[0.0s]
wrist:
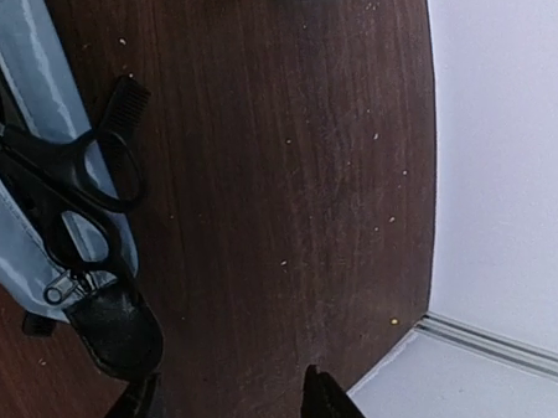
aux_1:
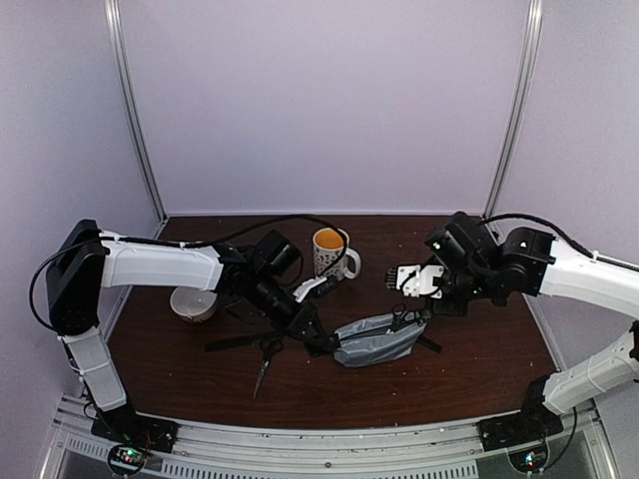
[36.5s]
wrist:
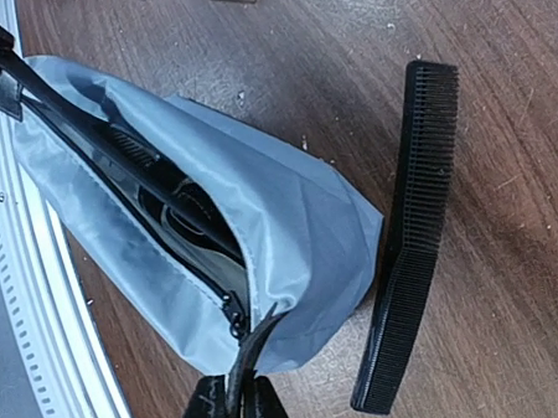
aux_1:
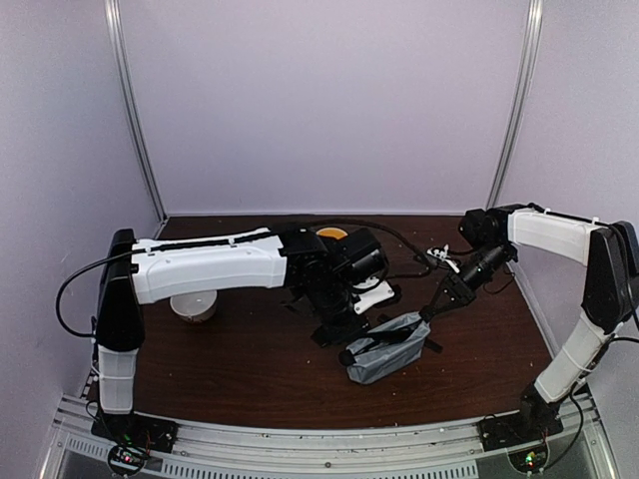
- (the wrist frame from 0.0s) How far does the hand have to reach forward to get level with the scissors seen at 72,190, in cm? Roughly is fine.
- 6 centimetres
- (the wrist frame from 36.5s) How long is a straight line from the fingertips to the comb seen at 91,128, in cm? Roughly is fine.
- 11 centimetres
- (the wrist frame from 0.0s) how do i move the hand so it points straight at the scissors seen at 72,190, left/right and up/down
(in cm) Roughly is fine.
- left 5 centimetres; up 2 centimetres
